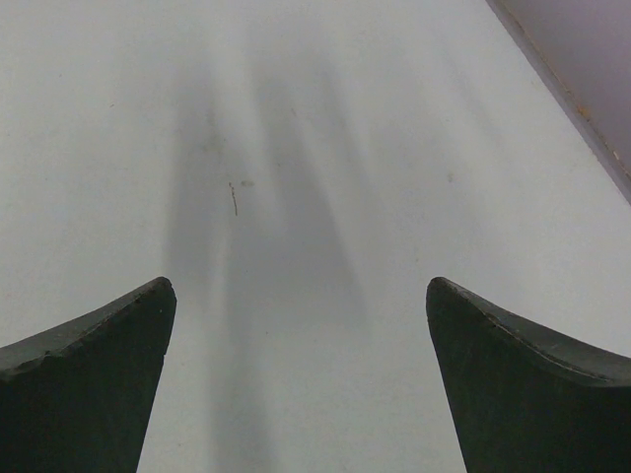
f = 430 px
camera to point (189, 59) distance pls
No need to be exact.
33 cm
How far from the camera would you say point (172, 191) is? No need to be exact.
27 cm
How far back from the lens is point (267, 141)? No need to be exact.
29 cm
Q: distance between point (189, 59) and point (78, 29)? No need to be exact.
11 cm
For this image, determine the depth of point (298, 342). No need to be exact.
22 cm
